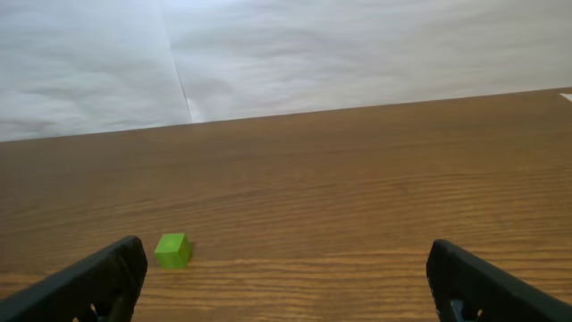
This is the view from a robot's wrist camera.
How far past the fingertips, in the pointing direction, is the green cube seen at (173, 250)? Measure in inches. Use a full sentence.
The remaining forward travel before the fingers are even with the green cube seen at (173, 250) is 6.1 inches.
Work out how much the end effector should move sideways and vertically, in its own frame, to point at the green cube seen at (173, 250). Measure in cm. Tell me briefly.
Shift 12.2 centimetres to the left and 15.6 centimetres down.
